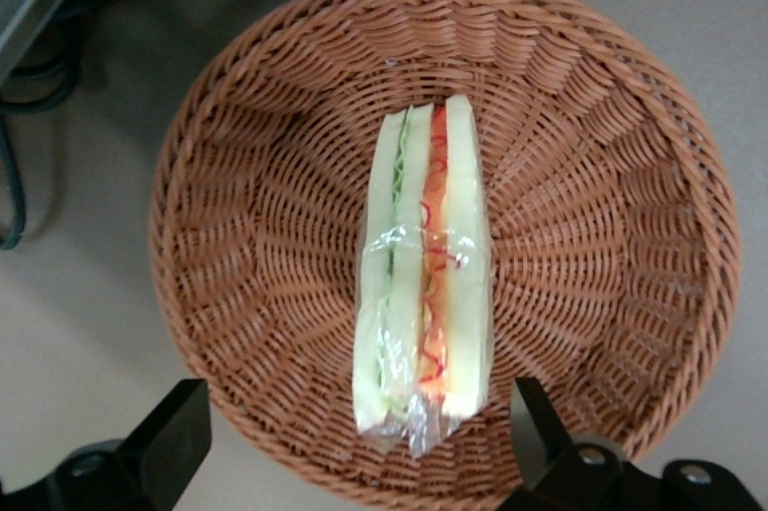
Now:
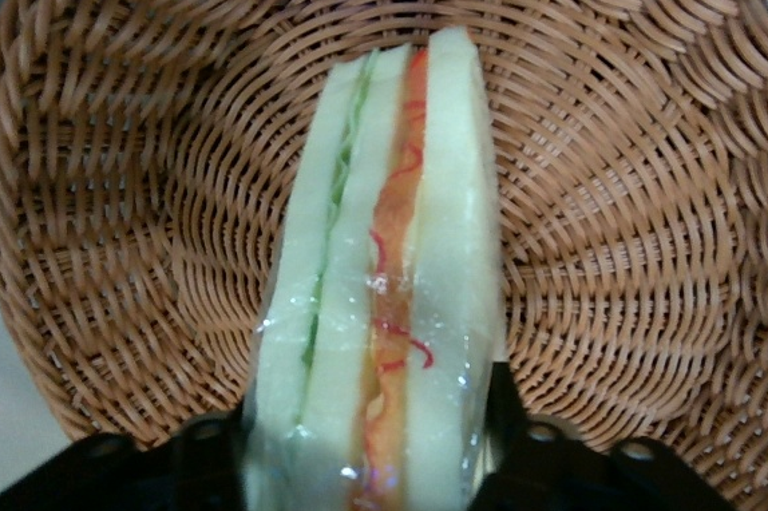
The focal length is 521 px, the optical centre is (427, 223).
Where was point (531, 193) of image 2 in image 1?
[502, 193]
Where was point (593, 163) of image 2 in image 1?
[539, 176]
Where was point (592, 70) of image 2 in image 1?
[537, 121]
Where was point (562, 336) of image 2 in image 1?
[522, 286]
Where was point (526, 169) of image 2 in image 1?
[499, 179]
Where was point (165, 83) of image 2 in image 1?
[272, 123]
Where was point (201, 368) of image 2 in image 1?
[269, 322]
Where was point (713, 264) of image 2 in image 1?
[612, 239]
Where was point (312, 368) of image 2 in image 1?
[393, 275]
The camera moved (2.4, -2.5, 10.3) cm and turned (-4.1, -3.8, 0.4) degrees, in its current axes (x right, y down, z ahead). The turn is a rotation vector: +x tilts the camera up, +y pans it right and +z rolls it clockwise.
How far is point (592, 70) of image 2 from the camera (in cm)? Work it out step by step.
In image 1: (537, 121)
Lens distortion: small
With the camera's turn undone = (537, 121) rotated by (4.1, 3.8, -0.4) degrees = (575, 79)
Disparity in x = 575 − 592 = -17 px
Pixels from centre = 575 − 427 = 148 px
Depth = (focal length × move right − pixels from centre × move ahead) ÷ disparity = (521 × 2.4 − 148 × 10.3) ÷ (-17) = (1250.4 − 1524.4) ÷ (-17) = -274 ÷ (-17) = 16.1 cm
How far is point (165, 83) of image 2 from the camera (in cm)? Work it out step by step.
In image 1: (272, 123)
Lens distortion: small
With the camera's turn undone = (272, 123) rotated by (4.1, 3.8, -0.4) degrees = (306, 87)
Disparity in x = 306 − 165 = 141 px
Pixels from centre = 306 − 427 = -121 px
Depth = (focal length × move right − pixels from centre × move ahead) ÷ disparity = (521 × 2.4 − (-121) × 10.3) ÷ 141 = (1250.4 − (-1246.3)) ÷ 141 = 2496.7 ÷ 141 = 17.7 cm
